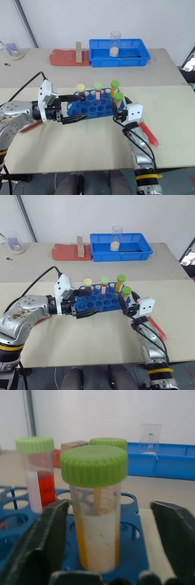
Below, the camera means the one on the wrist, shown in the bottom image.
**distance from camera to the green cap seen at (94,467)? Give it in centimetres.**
Looks like 7.0 cm.

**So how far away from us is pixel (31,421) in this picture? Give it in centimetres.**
The camera is 91.0 cm from pixel (31,421).

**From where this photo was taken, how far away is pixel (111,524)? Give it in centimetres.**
Maybe 9.0 cm.

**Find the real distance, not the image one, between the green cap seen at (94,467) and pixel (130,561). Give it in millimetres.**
roughly 73 mm

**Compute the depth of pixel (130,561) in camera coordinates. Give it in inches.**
Looks like 4.2 in.

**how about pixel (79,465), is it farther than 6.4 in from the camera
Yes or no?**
no

